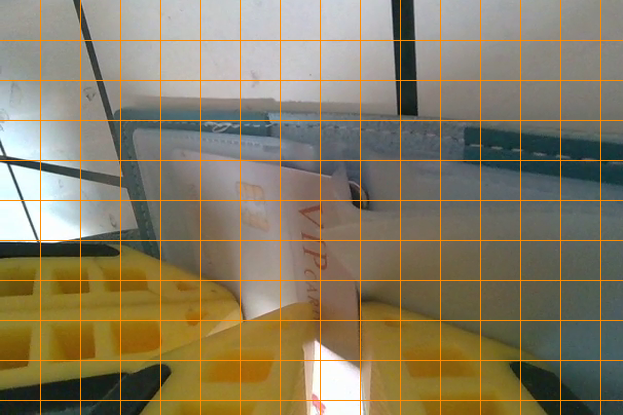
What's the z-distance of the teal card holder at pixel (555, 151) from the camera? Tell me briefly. Estimated at 6.1 centimeters.
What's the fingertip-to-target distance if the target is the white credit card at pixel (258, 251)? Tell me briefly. approx 2.5 centimeters
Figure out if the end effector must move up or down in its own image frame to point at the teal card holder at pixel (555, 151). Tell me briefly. It's up.
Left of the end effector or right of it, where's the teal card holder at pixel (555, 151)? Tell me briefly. Confirmed: right.
